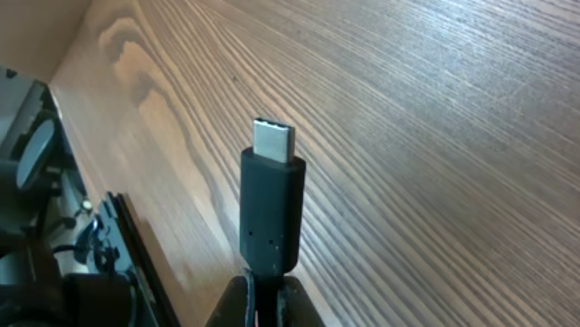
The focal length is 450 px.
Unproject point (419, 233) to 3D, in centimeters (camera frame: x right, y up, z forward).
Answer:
(7.8, -4.2, 28.0)

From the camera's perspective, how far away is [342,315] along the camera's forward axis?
30.2 centimetres

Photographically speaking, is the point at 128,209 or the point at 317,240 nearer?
the point at 317,240

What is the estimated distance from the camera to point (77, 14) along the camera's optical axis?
736 mm

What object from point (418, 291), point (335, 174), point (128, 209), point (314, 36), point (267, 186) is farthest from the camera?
point (128, 209)

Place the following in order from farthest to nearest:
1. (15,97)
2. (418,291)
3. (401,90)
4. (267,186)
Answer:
(15,97), (401,90), (418,291), (267,186)

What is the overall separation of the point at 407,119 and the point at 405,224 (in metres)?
0.069

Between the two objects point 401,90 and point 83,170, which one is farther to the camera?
point 83,170

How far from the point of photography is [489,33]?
0.903 feet

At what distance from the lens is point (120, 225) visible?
47.4 cm

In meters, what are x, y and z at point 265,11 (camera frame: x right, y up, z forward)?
(-0.024, 0.147, 0.423)

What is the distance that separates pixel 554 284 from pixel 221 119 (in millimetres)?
300

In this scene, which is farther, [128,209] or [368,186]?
[128,209]

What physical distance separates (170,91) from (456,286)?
0.369m

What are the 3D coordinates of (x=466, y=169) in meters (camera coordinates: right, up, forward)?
(0.103, -0.003, 0.269)

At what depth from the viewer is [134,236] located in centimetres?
47.3

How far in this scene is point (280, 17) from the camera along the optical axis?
406mm

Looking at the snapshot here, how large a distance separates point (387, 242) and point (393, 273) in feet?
0.064

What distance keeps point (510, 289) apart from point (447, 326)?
0.134ft

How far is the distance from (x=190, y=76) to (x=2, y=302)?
0.908 ft

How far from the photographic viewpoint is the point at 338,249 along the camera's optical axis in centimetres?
31.5

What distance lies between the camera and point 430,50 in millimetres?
300

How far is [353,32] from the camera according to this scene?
13.61 inches
